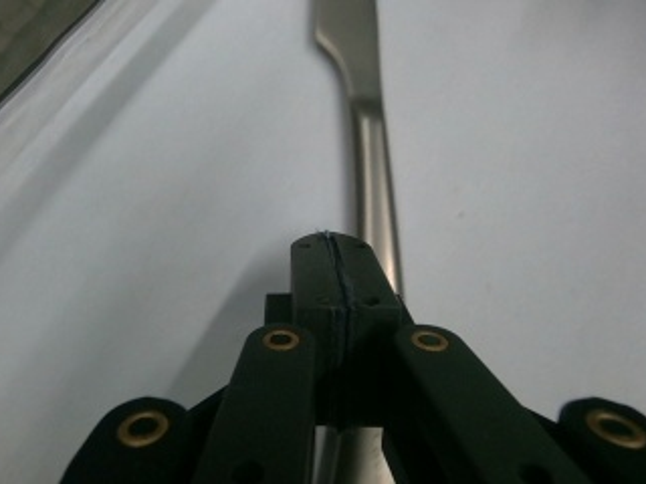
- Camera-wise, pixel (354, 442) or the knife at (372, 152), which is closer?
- pixel (354, 442)
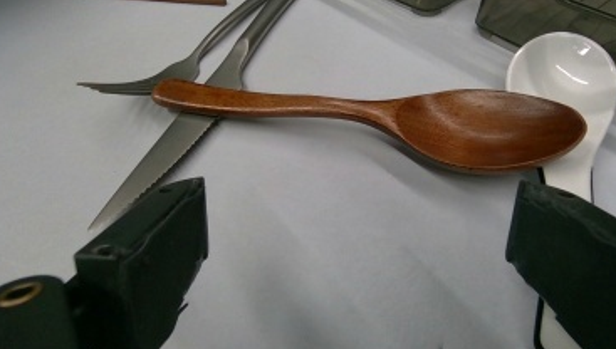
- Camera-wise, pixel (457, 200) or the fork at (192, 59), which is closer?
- pixel (457, 200)
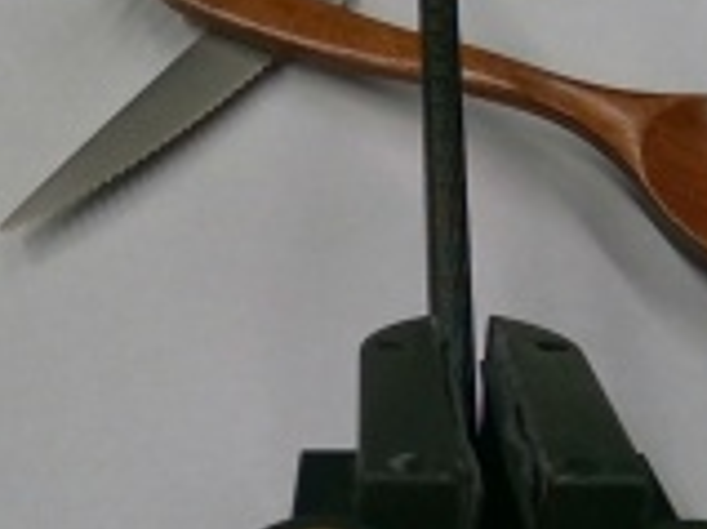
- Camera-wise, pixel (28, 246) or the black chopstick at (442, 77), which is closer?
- the black chopstick at (442, 77)
